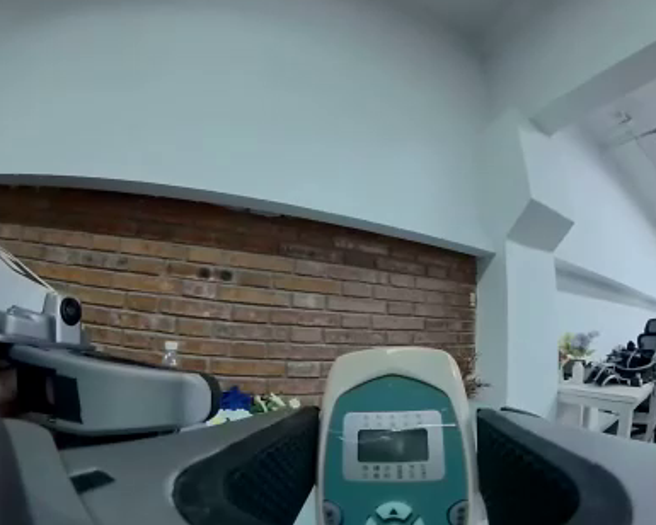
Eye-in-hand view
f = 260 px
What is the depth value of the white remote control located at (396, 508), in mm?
58 millimetres
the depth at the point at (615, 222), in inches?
57.3 inches
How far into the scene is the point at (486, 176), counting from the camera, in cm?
108.6 centimetres
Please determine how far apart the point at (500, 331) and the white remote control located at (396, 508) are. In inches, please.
44.4 inches
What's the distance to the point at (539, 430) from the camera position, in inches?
1.8 inches
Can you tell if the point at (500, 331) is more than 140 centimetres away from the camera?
no
